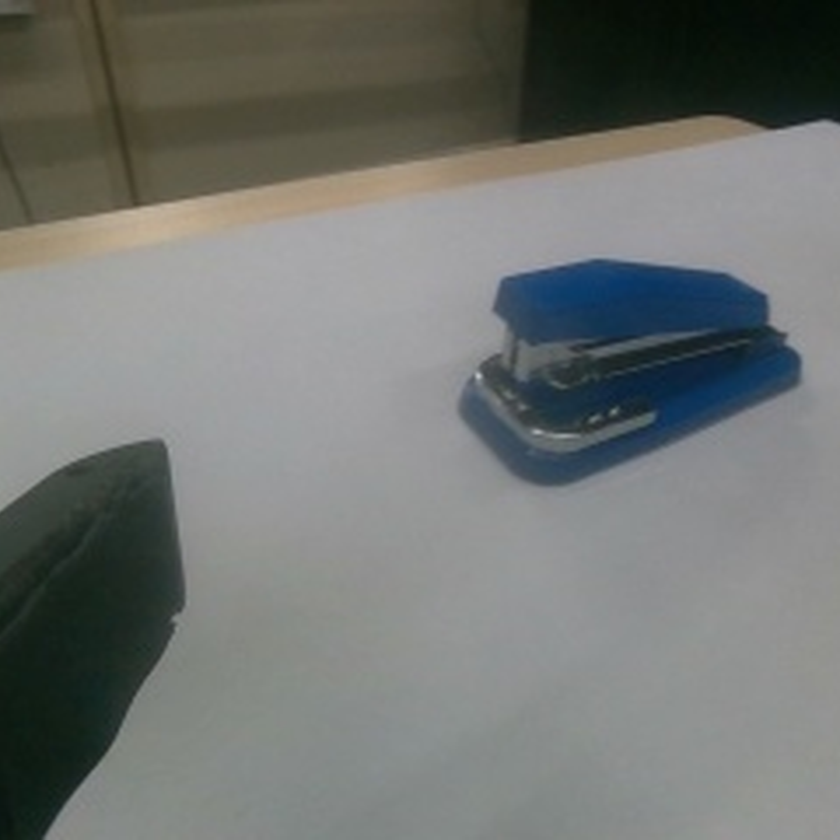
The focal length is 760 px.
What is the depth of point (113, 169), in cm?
136.4
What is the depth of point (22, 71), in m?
1.203
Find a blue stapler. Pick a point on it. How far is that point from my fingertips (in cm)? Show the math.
Where the fingertips would meet: pixel (520, 470), depth: about 11.4 cm
Blue stapler: pixel (642, 351), depth: about 26.4 cm
Ahead = object depth - fingertip depth = 26.4 - 11.4 = 15.0 cm
Right of the fingertips: about 5.5 cm
Down from the fingertips: about -3.1 cm
Straight-line distance = sqrt(ahead^2 + right^2 + down^2) = sqrt(15.0^2 + 5.5^2 + (-3.1)^2) = 16.3 cm
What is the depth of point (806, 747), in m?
0.180
